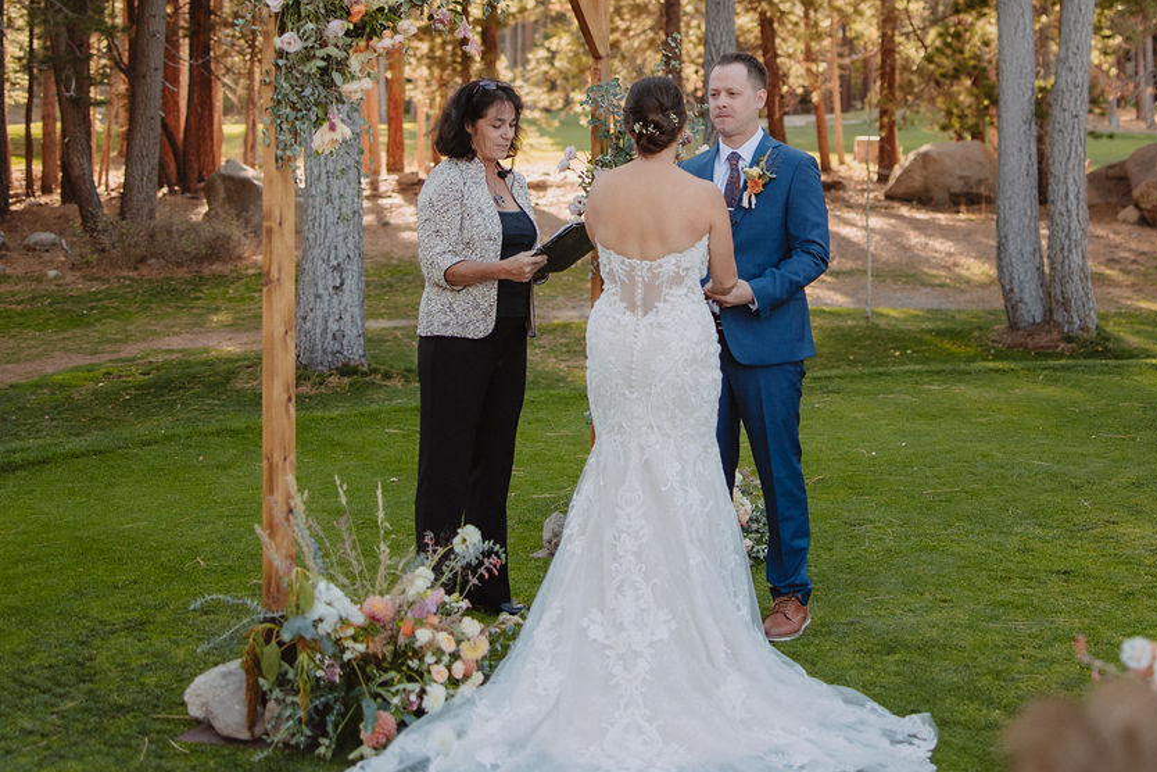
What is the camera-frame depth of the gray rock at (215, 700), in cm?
462.9
